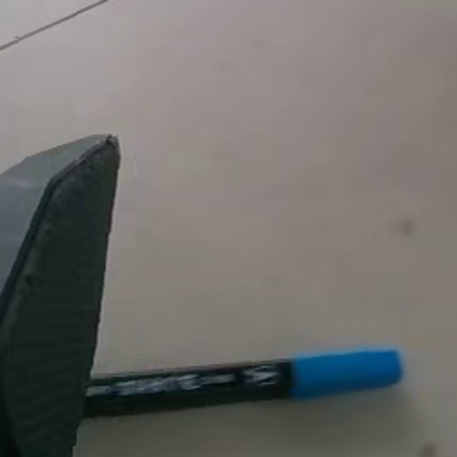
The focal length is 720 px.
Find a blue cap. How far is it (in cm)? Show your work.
Position in the image: (357, 370)
Edge pixels: (294, 378), (401, 368)
Apparent size = √((401 − 294)² + (378 − 368)²) = 107 px
Actual size ≈ 3.0 cm
Depth = focal length × actual size ÷ apparent size = 720 × 3.0 ÷ 107 = 20.2 cm
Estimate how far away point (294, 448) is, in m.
0.185
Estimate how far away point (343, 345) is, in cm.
20.8
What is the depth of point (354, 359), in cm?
19.8
